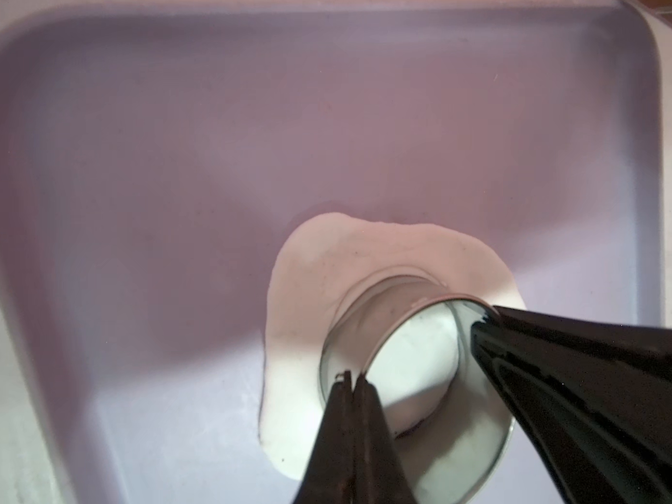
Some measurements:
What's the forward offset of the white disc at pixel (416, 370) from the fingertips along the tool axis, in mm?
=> About 28 millimeters.
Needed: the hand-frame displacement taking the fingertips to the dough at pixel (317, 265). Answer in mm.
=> 12 millimeters left; 18 millimeters up; 39 millimeters forward.
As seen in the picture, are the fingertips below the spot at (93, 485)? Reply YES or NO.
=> NO.
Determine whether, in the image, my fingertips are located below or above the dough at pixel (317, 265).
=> Below.
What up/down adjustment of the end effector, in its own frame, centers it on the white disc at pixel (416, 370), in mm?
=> 21 millimeters down.
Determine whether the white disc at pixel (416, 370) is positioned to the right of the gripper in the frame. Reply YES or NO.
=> YES.
